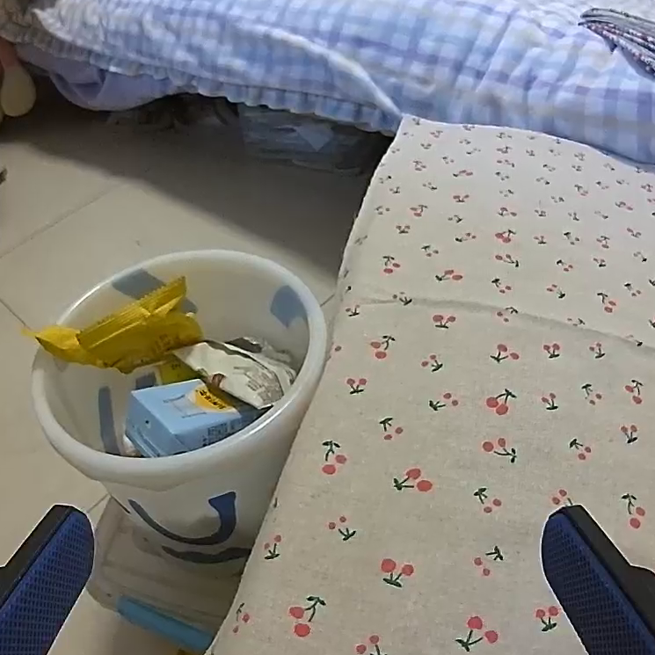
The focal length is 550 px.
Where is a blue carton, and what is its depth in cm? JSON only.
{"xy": [173, 419], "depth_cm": 30.1}
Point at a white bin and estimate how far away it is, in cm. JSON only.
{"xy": [203, 502], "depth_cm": 29.4}
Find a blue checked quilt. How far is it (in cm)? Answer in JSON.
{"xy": [276, 18], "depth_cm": 69.7}
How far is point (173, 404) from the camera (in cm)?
31.5
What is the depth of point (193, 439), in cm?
30.2
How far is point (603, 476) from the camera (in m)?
0.24
